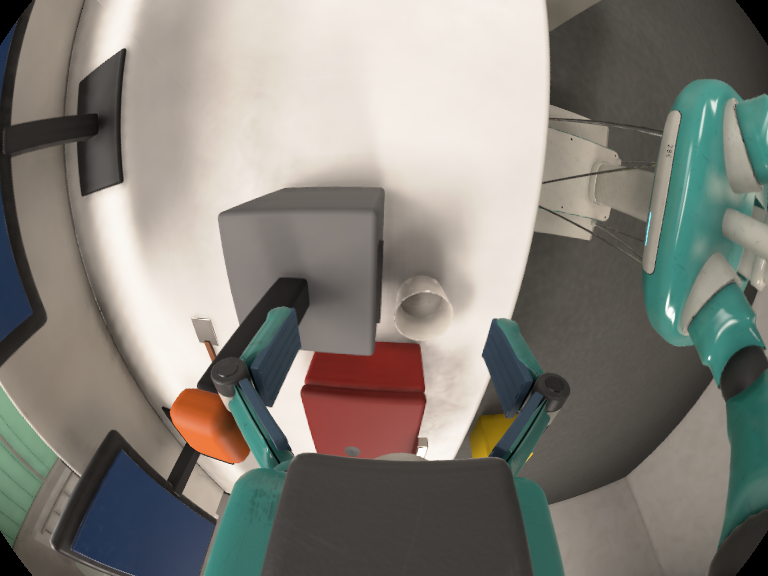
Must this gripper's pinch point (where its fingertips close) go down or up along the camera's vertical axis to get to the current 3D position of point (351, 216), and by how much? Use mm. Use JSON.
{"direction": "up", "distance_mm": 72}

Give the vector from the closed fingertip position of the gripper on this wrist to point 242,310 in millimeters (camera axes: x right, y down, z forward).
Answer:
(-131, -2, 88)

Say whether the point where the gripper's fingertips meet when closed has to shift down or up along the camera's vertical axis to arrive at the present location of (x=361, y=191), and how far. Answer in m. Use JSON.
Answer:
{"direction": "up", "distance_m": 0.122}

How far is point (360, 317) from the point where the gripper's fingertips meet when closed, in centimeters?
8.9

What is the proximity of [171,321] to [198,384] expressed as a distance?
469 millimetres

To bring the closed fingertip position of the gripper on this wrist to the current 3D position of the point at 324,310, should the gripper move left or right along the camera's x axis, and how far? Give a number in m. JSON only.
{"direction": "left", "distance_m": 0.053}

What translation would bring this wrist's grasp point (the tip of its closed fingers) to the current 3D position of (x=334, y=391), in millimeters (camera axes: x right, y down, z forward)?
(-66, 105, 183)

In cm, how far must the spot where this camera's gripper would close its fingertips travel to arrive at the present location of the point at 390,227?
22.5

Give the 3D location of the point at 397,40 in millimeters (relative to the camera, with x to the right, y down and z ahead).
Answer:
(16, -289, 227)

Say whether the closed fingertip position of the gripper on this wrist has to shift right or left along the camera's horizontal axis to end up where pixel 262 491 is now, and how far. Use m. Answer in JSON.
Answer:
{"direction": "left", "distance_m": 0.029}

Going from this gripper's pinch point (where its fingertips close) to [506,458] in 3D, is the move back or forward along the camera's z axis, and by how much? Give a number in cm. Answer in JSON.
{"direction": "back", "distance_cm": 7.0}

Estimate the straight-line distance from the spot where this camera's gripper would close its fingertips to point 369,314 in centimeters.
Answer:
8.6

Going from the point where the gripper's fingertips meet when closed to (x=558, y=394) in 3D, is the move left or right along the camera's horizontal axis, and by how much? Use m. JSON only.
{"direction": "right", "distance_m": 0.059}

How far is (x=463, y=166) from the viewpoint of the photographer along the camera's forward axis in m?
0.297

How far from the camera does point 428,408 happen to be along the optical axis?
19.42 inches

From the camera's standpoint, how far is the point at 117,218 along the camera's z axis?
329mm

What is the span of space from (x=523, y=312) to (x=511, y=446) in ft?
4.570

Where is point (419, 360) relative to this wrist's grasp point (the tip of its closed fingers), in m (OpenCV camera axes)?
(0.046, 0.080, 0.243)

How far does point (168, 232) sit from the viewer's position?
343mm

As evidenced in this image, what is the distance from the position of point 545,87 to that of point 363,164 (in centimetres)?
26.1
